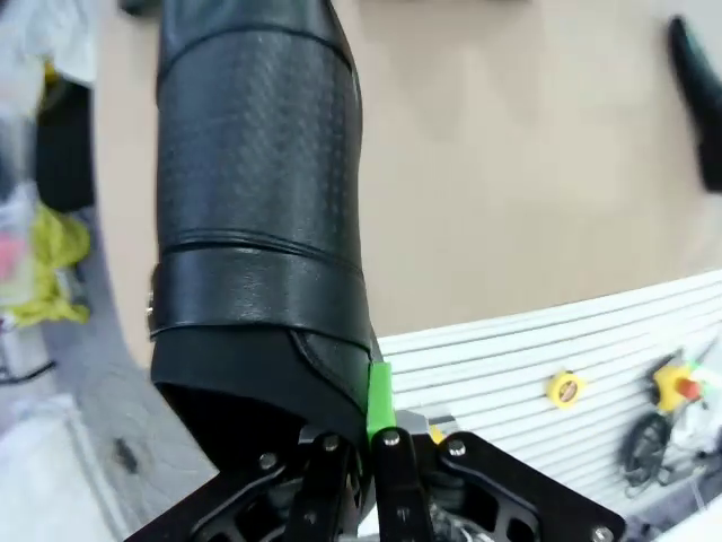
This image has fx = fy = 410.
When the spot at (595, 258) and the spot at (128, 453) are compared by camera distance, the farther is the spot at (128, 453).
Measured in 3D, the distance from the spot at (537, 364) to the spot at (97, 355) is 139.5 cm.
Of the spot at (705, 239) and the spot at (97, 355), the lower depth value goes to the spot at (705, 239).
